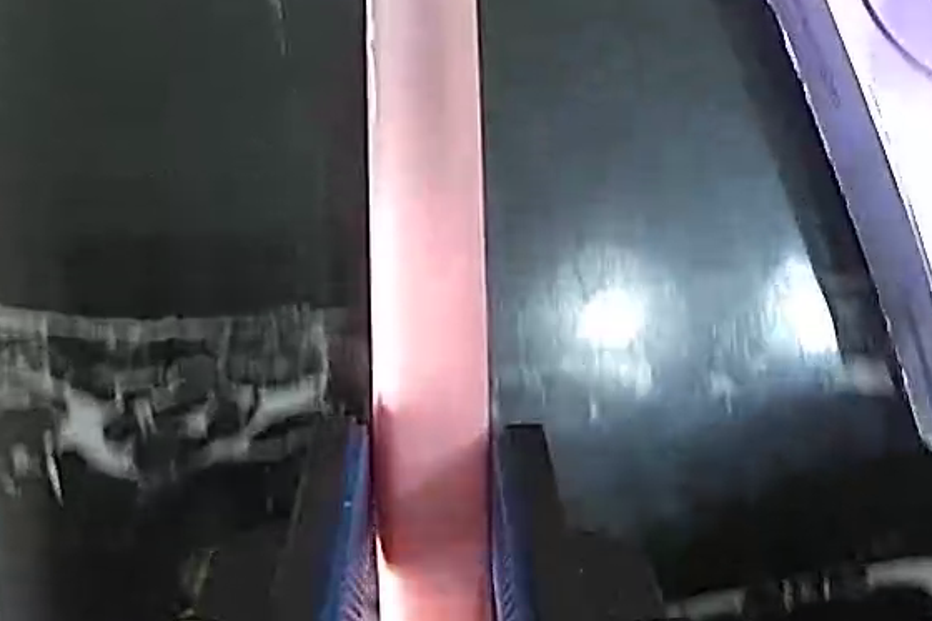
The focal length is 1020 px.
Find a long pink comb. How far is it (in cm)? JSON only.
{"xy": [426, 182], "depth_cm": 12.6}
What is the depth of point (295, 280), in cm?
13.2
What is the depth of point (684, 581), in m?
0.14
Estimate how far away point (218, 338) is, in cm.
12.9
